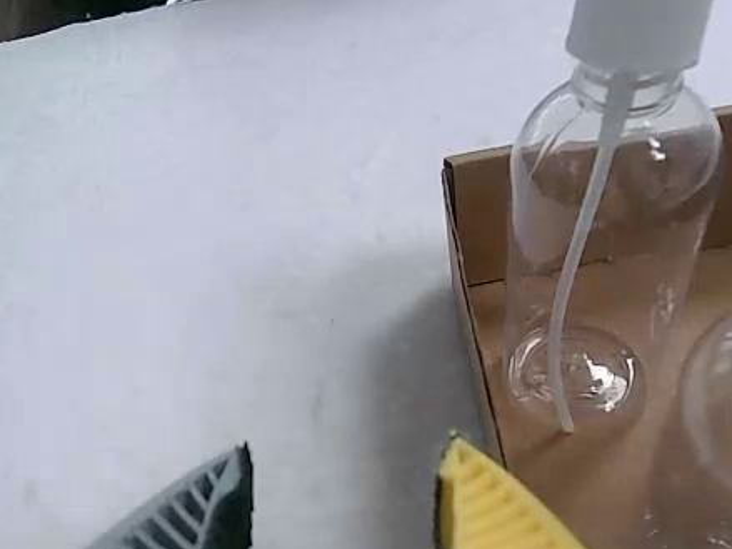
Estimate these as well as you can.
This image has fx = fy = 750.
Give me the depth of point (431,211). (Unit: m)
0.365
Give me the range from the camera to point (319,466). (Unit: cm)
27.9
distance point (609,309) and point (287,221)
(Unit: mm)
189
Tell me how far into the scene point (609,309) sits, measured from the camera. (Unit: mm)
226
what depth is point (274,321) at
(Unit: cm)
33.1
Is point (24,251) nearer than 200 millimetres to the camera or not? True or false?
False
